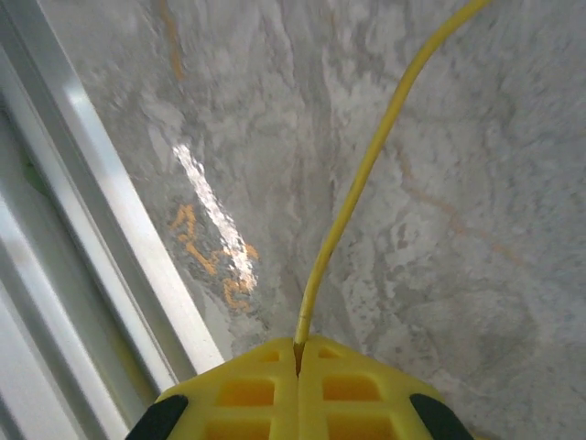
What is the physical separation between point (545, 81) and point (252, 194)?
0.269 feet

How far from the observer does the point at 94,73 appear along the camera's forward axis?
0.344 ft

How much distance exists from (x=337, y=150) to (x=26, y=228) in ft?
0.331

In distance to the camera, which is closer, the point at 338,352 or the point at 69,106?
the point at 338,352

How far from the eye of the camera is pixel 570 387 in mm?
98

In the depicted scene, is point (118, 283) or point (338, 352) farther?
point (118, 283)

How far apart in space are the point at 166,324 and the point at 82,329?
2.6 cm

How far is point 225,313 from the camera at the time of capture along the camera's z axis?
10.8cm

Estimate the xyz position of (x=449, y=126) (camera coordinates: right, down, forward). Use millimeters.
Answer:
(41, -25, 94)

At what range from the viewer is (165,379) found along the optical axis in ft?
0.407

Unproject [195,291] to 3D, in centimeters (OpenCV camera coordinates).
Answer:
(-3.0, 2.2, 10.9)

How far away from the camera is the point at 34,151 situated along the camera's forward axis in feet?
0.383

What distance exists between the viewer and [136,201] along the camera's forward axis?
11.3 cm

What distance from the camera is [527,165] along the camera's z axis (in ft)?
0.305

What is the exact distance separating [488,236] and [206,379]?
0.079m

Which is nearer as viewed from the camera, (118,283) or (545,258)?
(545,258)

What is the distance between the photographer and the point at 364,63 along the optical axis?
9.5 cm
